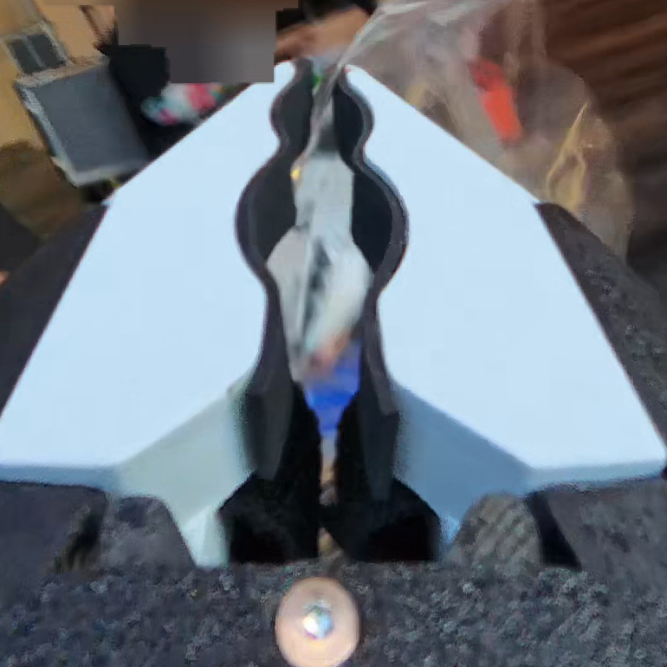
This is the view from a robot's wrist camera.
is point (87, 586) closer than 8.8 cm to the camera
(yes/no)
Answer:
yes
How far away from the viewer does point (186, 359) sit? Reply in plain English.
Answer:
From the lens, point (186, 359) is about 7.7 cm away.
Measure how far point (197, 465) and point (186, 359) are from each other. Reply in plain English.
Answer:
In the real scene, point (197, 465) and point (186, 359) are separated by 1.1 cm, point to point.
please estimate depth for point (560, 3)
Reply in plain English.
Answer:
Point (560, 3) is at a depth of 380.3 cm.
